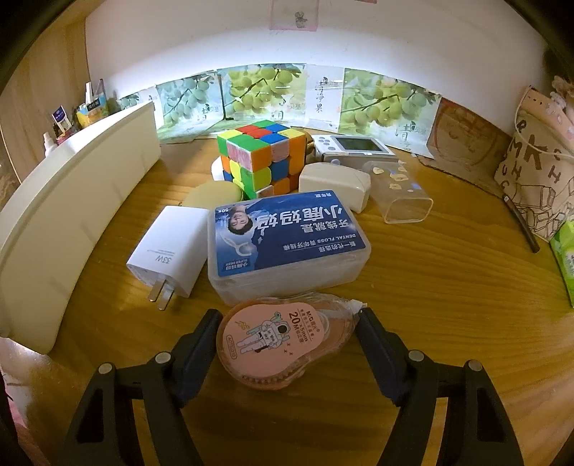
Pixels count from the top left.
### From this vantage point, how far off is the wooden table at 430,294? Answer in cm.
13.6 cm.

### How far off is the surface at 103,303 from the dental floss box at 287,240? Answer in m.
0.152 m.

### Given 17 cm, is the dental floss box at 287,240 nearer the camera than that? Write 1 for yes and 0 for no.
1

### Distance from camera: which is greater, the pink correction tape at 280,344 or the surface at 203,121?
The surface at 203,121.

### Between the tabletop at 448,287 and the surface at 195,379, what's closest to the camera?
The surface at 195,379.

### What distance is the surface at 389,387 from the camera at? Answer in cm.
6.5 cm.

